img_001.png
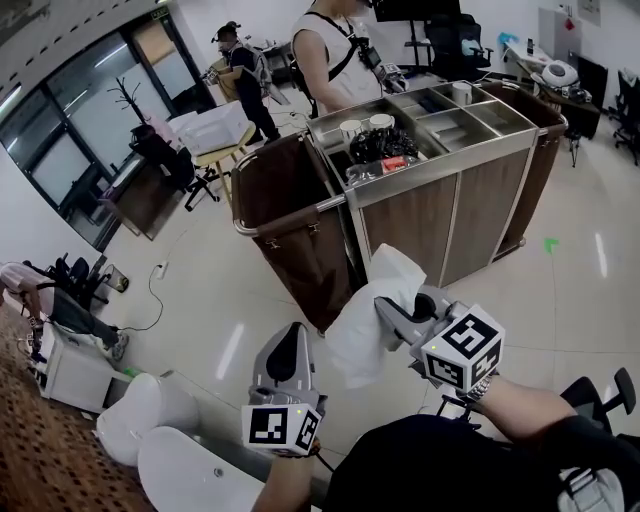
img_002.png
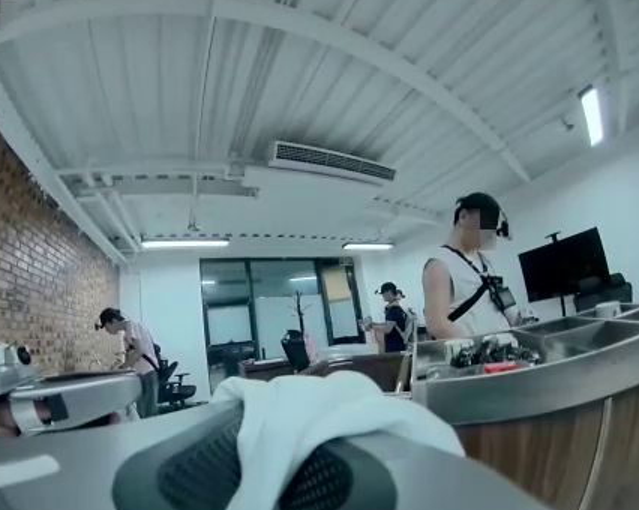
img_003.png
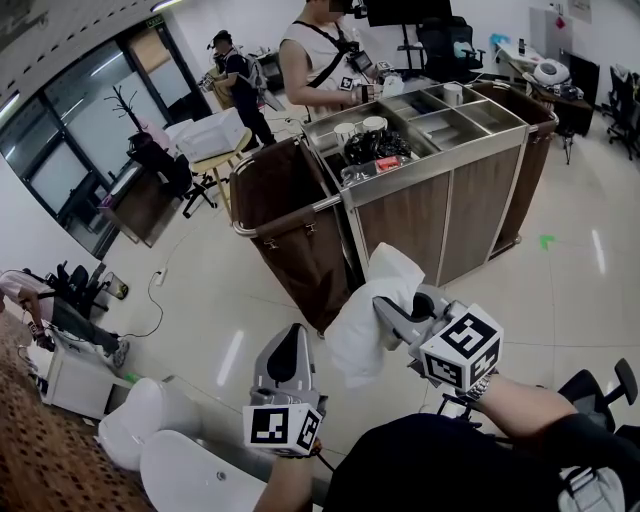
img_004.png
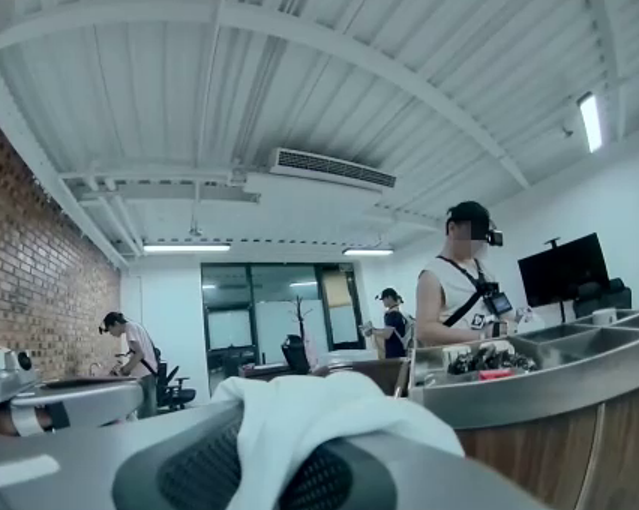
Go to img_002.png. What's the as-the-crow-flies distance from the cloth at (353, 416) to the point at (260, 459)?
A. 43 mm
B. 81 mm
A. 43 mm
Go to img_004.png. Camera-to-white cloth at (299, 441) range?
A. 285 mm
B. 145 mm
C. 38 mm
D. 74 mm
D. 74 mm
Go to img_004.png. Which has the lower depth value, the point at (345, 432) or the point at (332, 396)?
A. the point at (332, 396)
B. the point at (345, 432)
B. the point at (345, 432)
